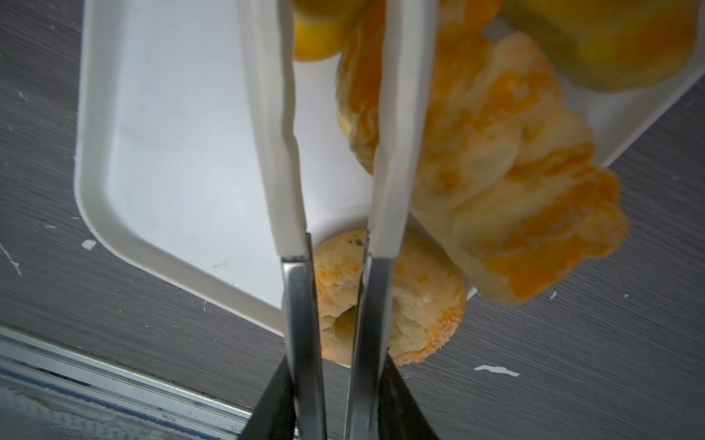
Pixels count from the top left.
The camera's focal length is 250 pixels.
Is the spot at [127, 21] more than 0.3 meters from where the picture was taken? no
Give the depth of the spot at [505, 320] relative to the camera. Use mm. 169 millimeters
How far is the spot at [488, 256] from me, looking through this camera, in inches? 3.7 inches
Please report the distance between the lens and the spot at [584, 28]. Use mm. 81 millimeters
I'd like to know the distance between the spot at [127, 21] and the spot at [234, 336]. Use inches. 7.5 inches
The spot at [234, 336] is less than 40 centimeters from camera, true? yes
